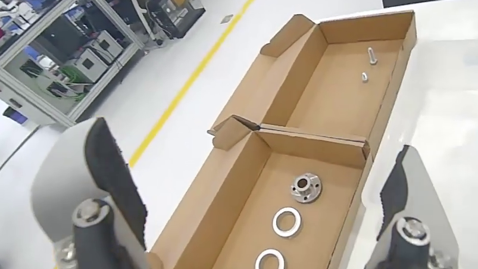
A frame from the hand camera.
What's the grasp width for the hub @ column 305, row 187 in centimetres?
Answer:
5.3
